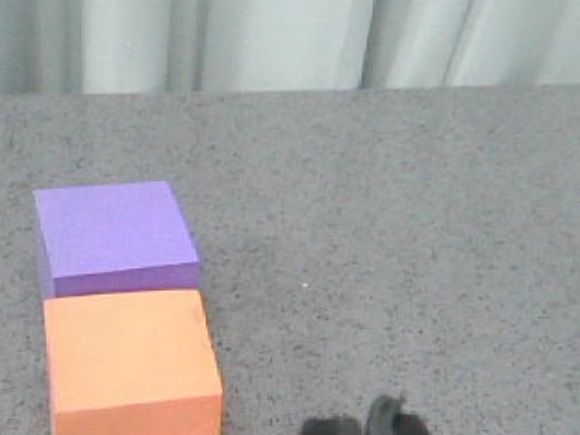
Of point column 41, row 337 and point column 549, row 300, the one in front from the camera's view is point column 41, row 337.
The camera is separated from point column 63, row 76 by six hundred thirty-four millimetres.
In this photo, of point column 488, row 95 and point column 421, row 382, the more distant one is point column 488, row 95.
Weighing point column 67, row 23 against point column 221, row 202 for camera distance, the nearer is point column 221, row 202.
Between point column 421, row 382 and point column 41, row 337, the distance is one hundred eighty millimetres.
